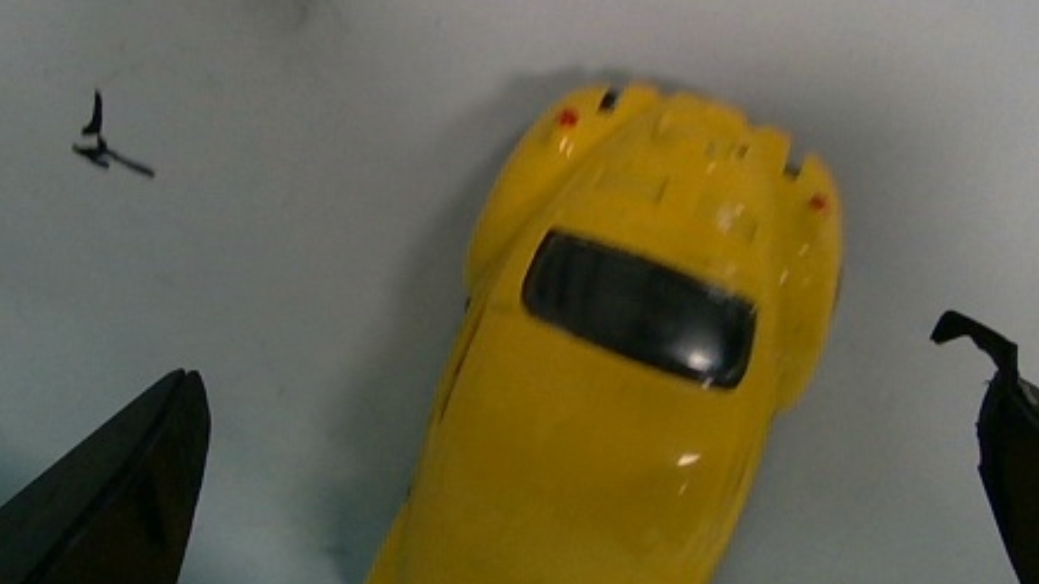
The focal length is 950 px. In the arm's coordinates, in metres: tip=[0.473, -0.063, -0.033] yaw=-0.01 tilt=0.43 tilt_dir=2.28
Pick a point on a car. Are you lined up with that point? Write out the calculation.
Car: at (655, 252)
Going straight down, the gripper lands at: (573, 371)
Error right in the picture ≈ 0.008 m
Error up in the picture ≈ 0.012 m
Picture right, in the arm's axes = (cos(yaw), sin(yaw)) = (cos(-0.01), sin(-0.01)) = (1.000, -0.010)
Picture up, in the arm's axes = (-sin(yaw), cos(yaw)) = (0.010, 1.000)
Move = error right × picture right + error up × picture up = 0.008 × (1.000, -0.010) + 0.012 × (0.010, 1.000) = (0.008, 0.012) m
New position = tip + move = (0.473, -0.063) + (0.008, 0.012) = (0.481, -0.051) m
Length of the move = √(0.008² + 0.012²) = 0.014 m
Lined up (within 0.02 m)? 0.014 < 0.02, so yes
